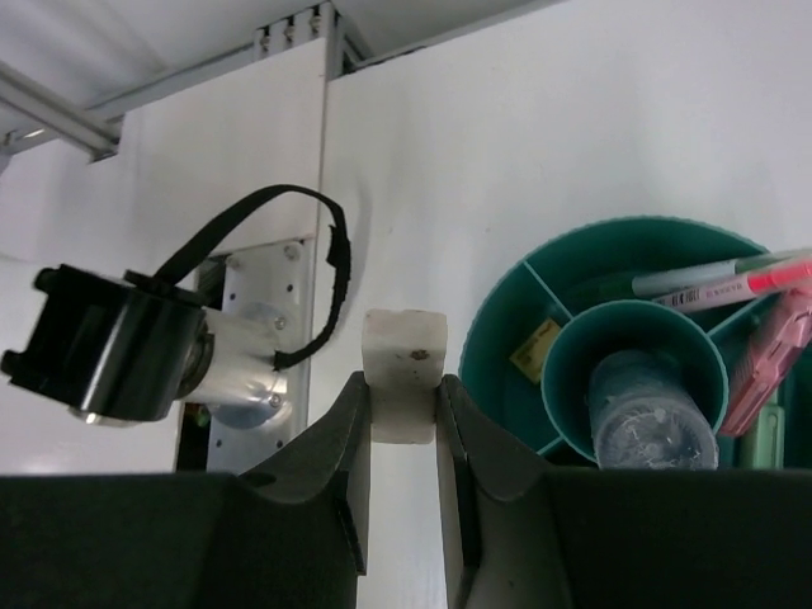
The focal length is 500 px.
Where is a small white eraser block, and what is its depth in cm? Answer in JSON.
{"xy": [404, 343], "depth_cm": 12.6}
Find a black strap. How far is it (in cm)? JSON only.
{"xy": [190, 256], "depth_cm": 27.7}
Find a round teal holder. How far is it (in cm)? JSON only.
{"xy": [632, 246], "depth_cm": 22.8}
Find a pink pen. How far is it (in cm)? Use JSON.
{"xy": [754, 284], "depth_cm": 17.5}
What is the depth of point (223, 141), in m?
0.477
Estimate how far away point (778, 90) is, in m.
0.287
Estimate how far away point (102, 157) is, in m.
0.562
